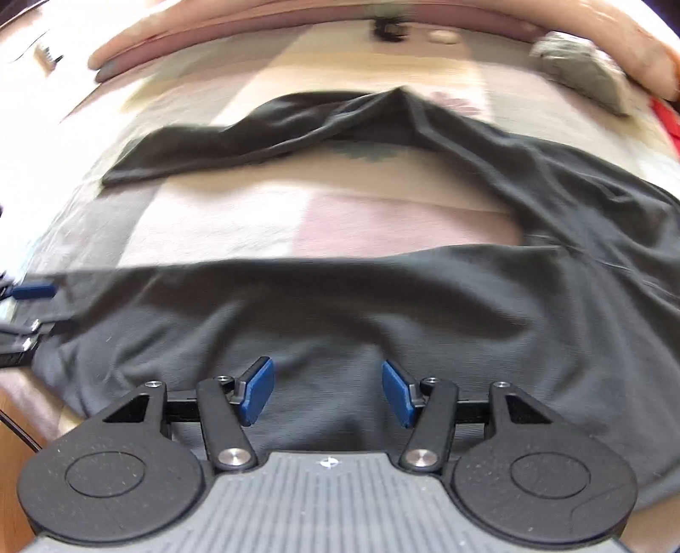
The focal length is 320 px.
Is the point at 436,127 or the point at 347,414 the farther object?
the point at 436,127

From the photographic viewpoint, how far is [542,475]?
4.4 cm

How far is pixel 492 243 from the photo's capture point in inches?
8.84

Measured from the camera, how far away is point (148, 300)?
0.239 m

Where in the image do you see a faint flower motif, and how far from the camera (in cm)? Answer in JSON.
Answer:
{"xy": [365, 153], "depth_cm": 29.2}

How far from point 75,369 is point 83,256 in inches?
5.60

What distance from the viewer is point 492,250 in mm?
215

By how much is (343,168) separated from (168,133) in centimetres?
22.0

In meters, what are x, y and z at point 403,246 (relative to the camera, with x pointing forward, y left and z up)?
(0.235, -0.056, 0.035)

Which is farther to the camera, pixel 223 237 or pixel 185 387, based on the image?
pixel 223 237

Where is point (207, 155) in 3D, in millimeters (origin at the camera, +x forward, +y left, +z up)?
(308, 136, 151)

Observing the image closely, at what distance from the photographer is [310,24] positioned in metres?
0.577

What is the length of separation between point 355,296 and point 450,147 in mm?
161

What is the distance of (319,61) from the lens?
17.00 inches

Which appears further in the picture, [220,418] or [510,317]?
[510,317]

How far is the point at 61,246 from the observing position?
308 mm

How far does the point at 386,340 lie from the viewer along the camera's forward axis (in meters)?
0.196

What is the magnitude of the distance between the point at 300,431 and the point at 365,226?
0.527 ft
